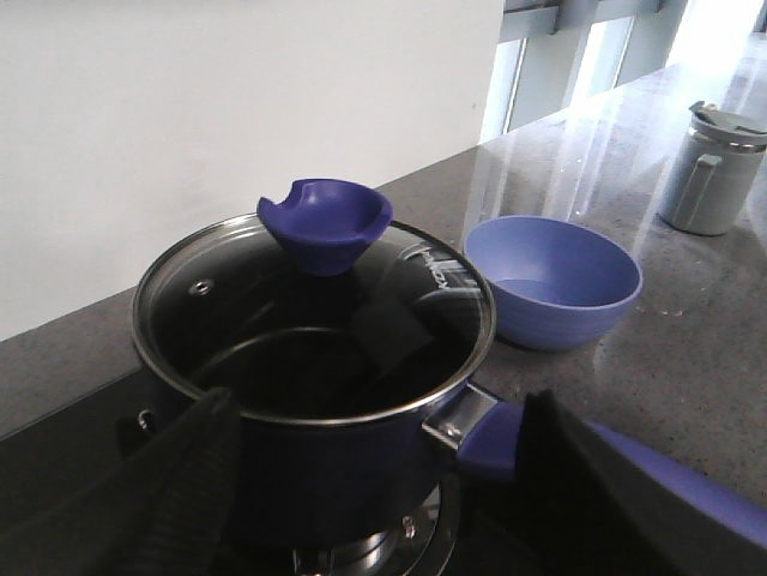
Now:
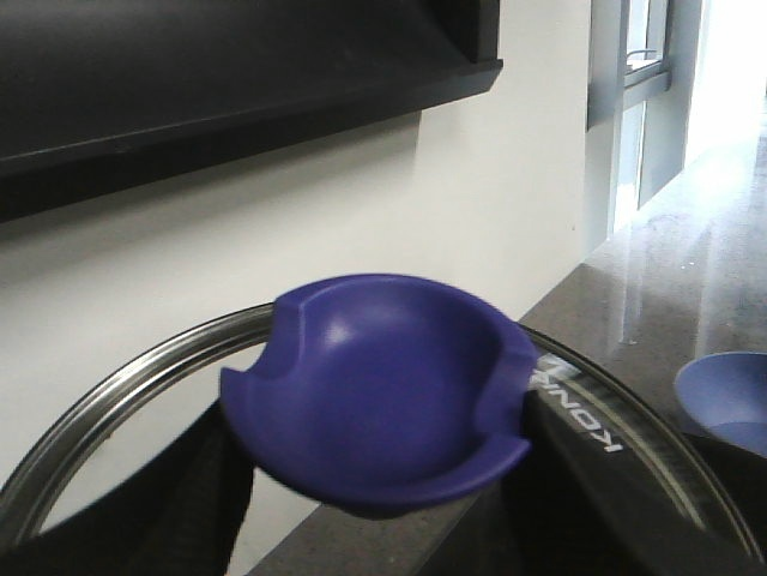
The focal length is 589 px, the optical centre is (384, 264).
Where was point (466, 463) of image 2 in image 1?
on the gripper
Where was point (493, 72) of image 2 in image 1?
out of view
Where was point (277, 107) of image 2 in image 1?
out of view
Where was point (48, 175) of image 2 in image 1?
out of view
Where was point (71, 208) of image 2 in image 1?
out of view
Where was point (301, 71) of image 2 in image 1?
out of view
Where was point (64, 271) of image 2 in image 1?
out of view
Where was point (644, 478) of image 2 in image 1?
on the gripper
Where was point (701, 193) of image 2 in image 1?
[627, 106]
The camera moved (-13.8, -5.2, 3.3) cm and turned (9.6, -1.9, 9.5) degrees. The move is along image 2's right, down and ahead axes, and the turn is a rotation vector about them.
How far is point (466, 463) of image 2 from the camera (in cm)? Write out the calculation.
In image 1: it moves with the camera, so can't triangulate
Estimated depth ≈ 9.2 cm
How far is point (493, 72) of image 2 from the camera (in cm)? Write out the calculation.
In image 1: out of view, so can't triangulate
Estimated depth ≈ 43.2 cm
